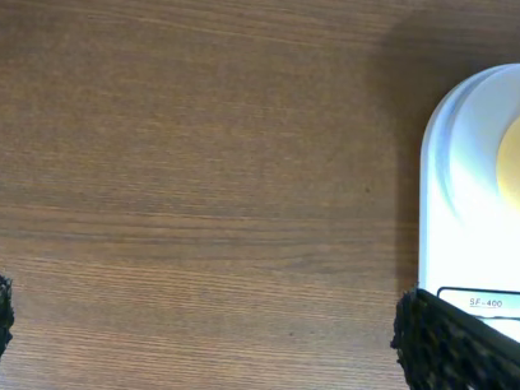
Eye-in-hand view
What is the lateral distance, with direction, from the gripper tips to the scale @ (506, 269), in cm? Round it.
right: 20 centimeters

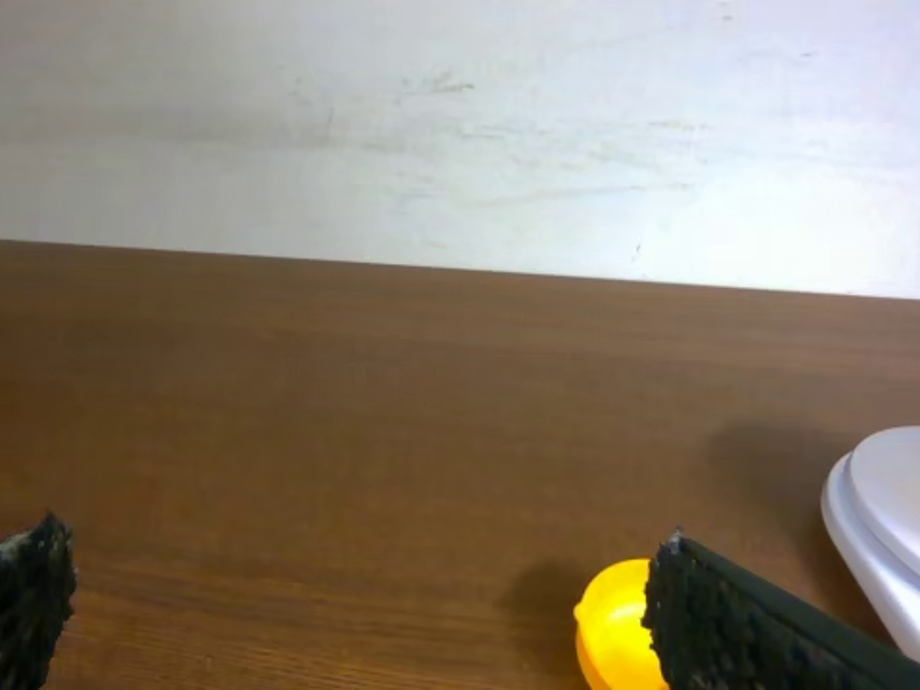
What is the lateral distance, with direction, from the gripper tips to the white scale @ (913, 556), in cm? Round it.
right: 23 centimeters

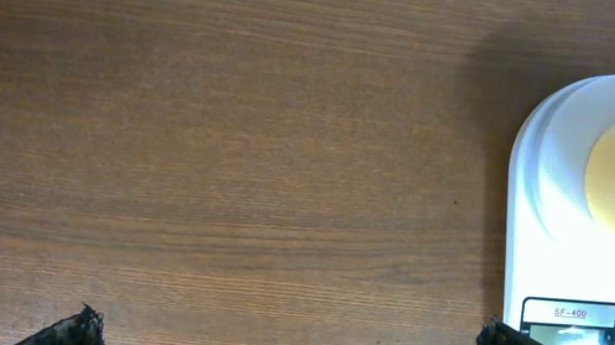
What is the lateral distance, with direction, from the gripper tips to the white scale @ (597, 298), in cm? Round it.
right: 21 centimeters

